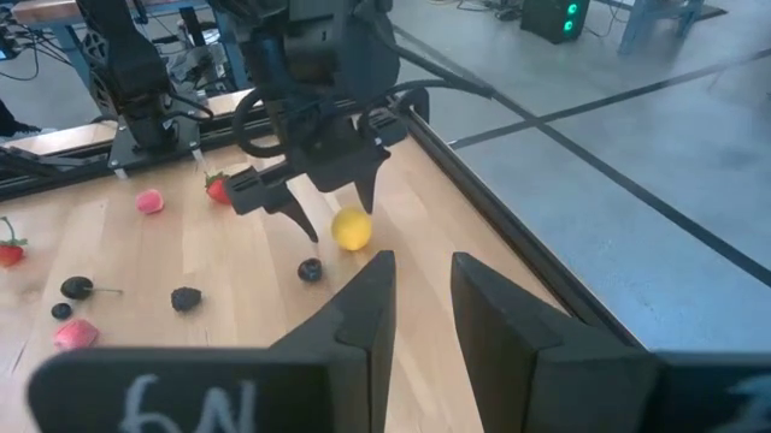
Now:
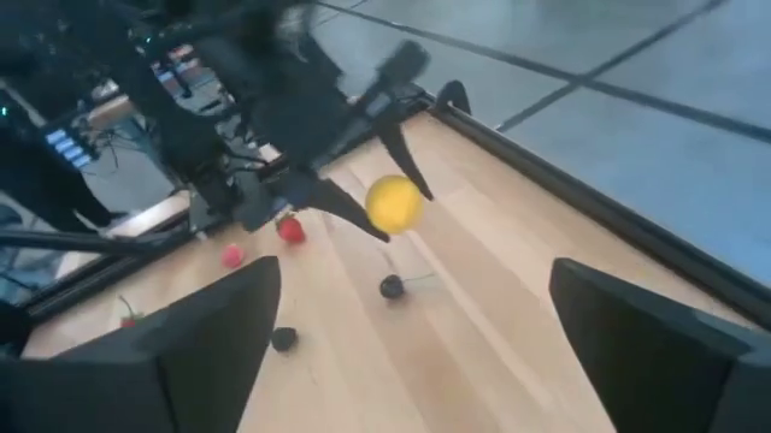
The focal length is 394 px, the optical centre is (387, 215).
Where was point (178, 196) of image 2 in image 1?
[104, 125]
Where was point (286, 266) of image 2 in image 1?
[206, 225]
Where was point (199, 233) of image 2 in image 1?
[118, 170]
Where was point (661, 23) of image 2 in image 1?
[613, 91]
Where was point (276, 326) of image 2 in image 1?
[182, 285]
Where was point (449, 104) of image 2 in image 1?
[411, 108]
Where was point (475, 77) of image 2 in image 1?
[441, 90]
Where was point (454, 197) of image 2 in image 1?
[394, 199]
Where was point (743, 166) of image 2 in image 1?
[646, 234]
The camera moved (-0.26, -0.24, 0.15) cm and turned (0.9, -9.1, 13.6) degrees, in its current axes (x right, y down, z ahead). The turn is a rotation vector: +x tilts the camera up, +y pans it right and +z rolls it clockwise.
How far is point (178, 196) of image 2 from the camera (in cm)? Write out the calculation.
In image 1: (104, 125)
Lens distortion: small
With the camera's turn undone = (104, 125) rotated by (-0.9, 9.1, -13.6) degrees = (179, 195)
Shift in x = 179 - 178 = 1 px, too small to triangulate
Depth: about 75.6 cm
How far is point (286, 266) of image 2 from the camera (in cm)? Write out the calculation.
In image 1: (206, 225)
Lens distortion: small
With the camera's turn undone = (206, 225) rotated by (-0.9, 9.1, -13.6) degrees = (284, 263)
Shift in y = 263 - 266 = -3 px, too small to triangulate
Depth: about 50.3 cm
